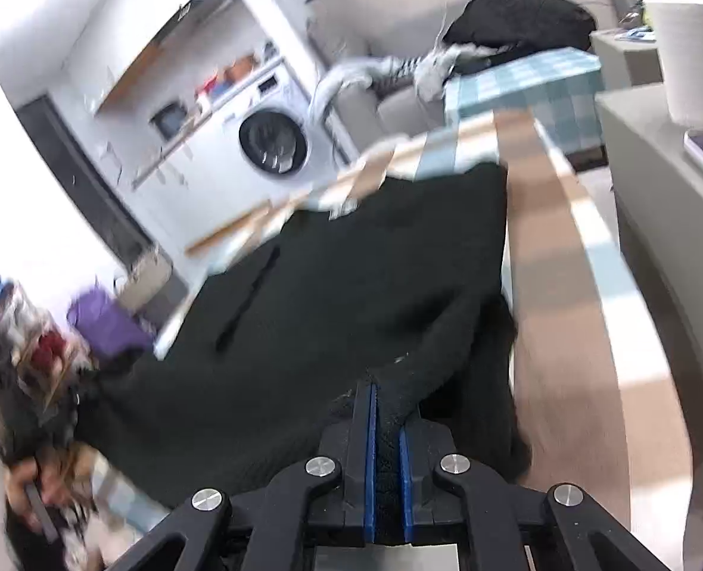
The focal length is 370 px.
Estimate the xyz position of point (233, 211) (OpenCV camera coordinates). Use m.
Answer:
(-1.061, -0.669, 3.109)

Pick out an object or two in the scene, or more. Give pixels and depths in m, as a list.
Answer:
- sweater (354,275): 0.363 m
- bench (575,275): 0.237 m

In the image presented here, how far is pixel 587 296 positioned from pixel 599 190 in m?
1.082

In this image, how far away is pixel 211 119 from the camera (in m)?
2.540

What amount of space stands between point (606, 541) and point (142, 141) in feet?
15.015

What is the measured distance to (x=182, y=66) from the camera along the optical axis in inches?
115.36

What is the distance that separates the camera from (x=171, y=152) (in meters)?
2.885

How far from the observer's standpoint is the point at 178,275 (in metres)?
2.098

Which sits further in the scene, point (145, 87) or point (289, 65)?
point (145, 87)

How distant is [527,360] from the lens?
0.689 feet

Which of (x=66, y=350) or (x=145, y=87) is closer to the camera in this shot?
(x=66, y=350)

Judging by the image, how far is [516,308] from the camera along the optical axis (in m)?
0.248

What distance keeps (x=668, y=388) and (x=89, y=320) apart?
218.6 centimetres

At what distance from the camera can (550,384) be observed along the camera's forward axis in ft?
0.618

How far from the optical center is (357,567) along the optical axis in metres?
0.164

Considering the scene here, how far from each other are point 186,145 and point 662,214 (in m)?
3.289

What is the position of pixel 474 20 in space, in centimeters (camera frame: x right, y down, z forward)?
(65.7, -152.0, 158.3)
